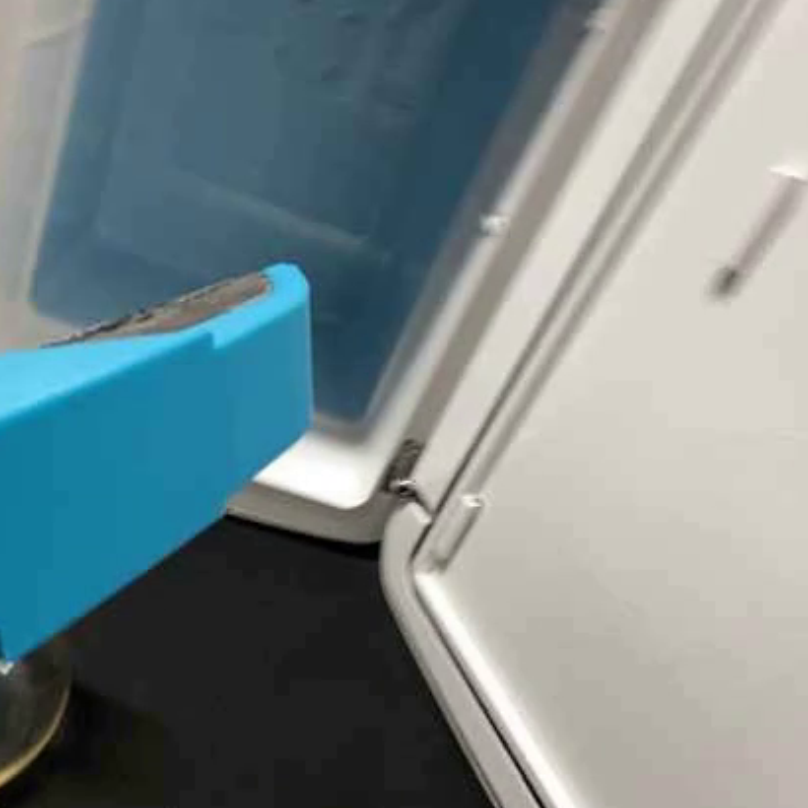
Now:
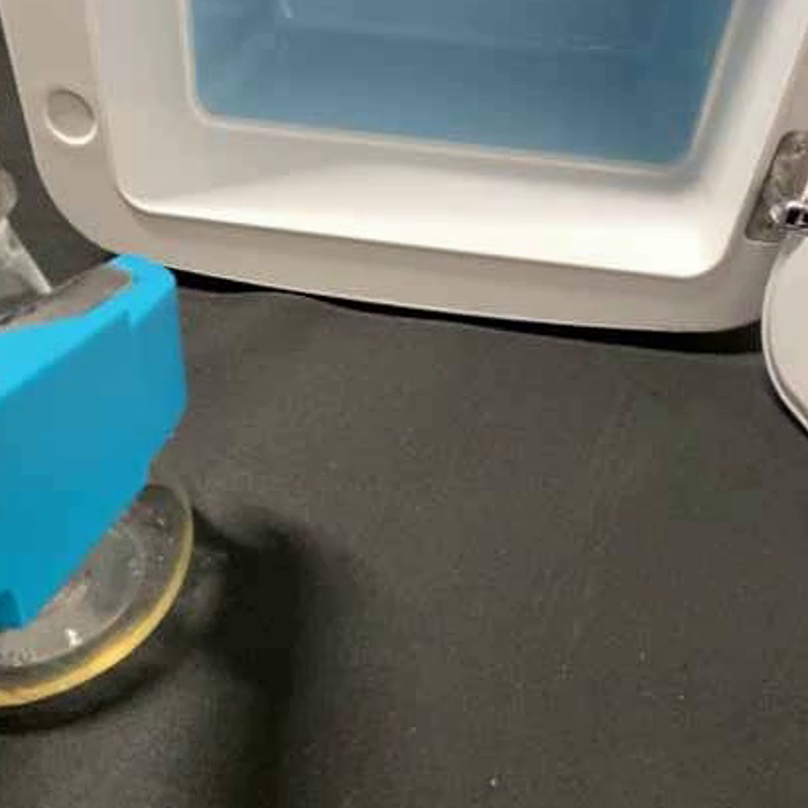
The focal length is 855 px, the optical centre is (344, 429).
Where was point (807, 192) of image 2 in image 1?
[412, 475]
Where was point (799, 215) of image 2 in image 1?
[406, 490]
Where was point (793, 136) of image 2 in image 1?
[410, 443]
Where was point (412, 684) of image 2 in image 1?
[126, 759]
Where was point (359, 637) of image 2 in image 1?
[94, 726]
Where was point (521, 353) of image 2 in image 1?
[233, 537]
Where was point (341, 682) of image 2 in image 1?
[79, 755]
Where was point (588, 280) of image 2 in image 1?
[284, 496]
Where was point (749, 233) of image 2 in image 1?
[382, 489]
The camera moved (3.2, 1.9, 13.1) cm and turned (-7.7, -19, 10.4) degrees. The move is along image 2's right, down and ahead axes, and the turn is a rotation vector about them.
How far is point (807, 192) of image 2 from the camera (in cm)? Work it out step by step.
Match in image 1: (412, 475)
Lens distortion: small
Without the rotation = (412, 475) rotated by (7.7, 19, -10.4) degrees = (713, 317)
Disparity in y = 317 - 192 = 125 px
Pixels from centre = 317 - 429 = -112 px
Depth = (focal length × move down - pixels from centre × move ahead) / disparity = (855 × 1.9 - (-112) × 13.1) / 125 = (1624.5 - (-1467.2)) / 125 = 3091.7 / 125 = 24.7 cm
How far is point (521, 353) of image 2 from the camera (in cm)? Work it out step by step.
Match in image 1: (233, 537)
Lens distortion: small
Without the rotation = (233, 537) rotated by (7.7, 19, -10.4) degrees = (529, 414)
Disparity in y = 414 - 353 = 61 px
Pixels from centre = 414 - 429 = -15 px
Depth = (focal length × move down - pixels from centre × move ahead) / disparity = (855 × 1.9 - (-15) × 13.1) / 61 = (1624.5 - (-196.5)) / 61 = 1821 / 61 = 29.9 cm
